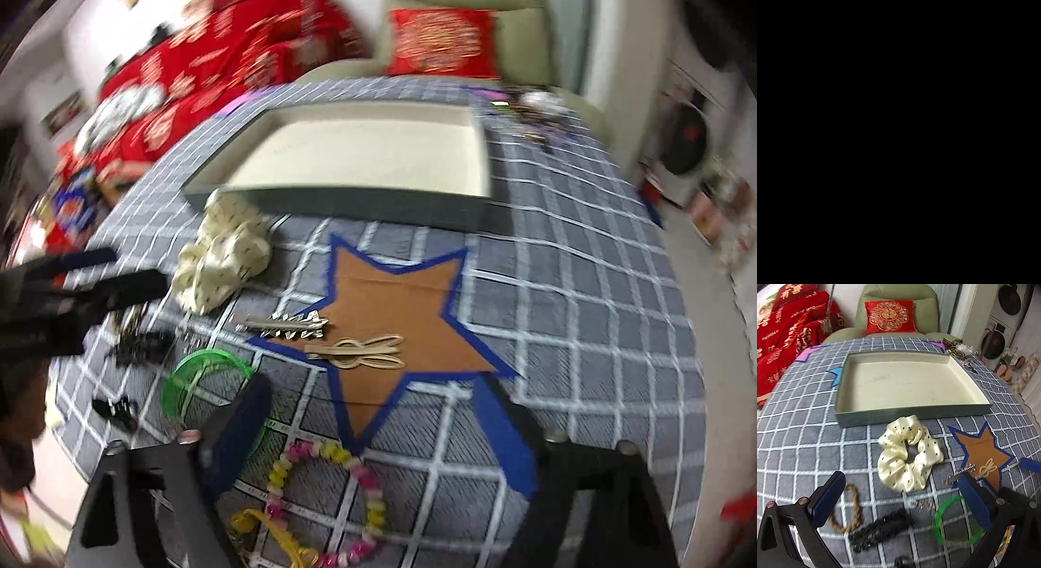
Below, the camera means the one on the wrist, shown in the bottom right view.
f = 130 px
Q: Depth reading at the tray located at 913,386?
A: 10.7 inches
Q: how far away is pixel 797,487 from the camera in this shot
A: 5.3 inches
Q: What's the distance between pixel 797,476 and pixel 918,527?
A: 7.1 inches
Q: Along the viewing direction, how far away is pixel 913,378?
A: 11.4 inches
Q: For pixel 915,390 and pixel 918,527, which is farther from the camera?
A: Pixel 915,390
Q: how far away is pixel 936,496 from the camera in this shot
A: 5.9 inches
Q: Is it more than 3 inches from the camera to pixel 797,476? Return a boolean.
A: True
